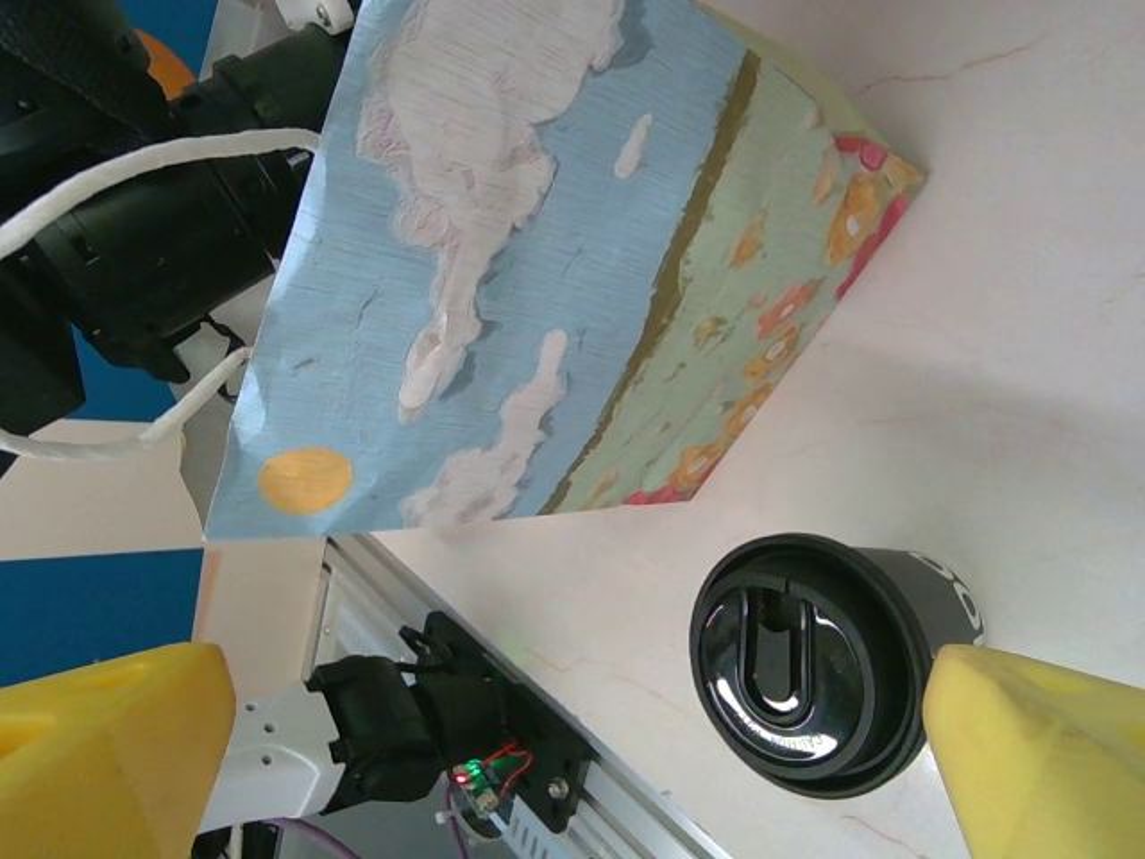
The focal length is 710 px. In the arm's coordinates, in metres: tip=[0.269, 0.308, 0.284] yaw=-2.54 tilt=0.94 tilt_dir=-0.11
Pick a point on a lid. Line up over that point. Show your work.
Lid: pixel (800, 652)
Going straight down, the gripper lands at: (1059, 559)
Offset right in the image ≈ -0.048 m
Offset up in the image ≈ -0.026 m
Image right, in the arm's axes = (cos(yaw), sin(yaw)) = (cos(-2.54), sin(-2.54)) = (-0.824, -0.566)
Image up, in the arm's axes = (-sin(yaw), cos(yaw)) = (0.566, -0.824)
Move = offset right · image right + offset up · image up = -0.048 · (-0.824, -0.566) + (-0.026) · (0.566, -0.824) = (0.025, 0.049) m
New position = tip + move = (0.269, 0.308) + (0.025, 0.049) = (0.294, 0.357) m
Length of the move = √(0.025² + 0.049²) = 0.055 m
Lined up already (within 0.02 m)? 0.055 ≥ 0.02, so no
